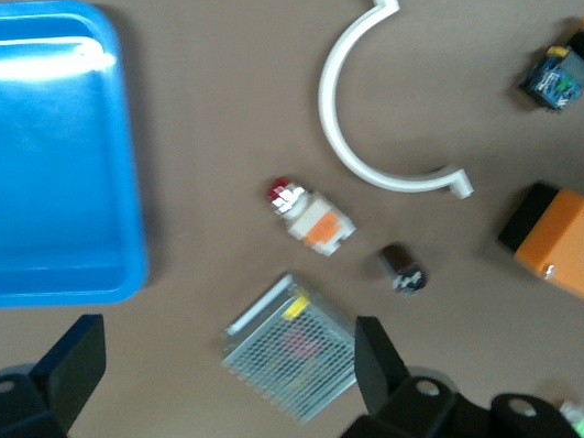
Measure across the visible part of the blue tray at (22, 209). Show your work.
Actual size ~ 26.4 cm
Opposite edges: (13, 4), (24, 305)
Size in the image = sqrt((24 - 13)**2 + (305 - 4)**2) = 301 px
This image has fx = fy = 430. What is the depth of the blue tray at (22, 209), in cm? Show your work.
Depth = focal length * actual size / size in the image = 430 * 26.4 / 301 = 37.7 cm
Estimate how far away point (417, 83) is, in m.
0.372
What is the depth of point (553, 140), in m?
0.385
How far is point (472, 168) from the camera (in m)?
0.392
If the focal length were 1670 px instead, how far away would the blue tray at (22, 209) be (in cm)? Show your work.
Depth = focal length * actual size / size in the image = 1670 * 26.4 / 301 = 146.5 cm
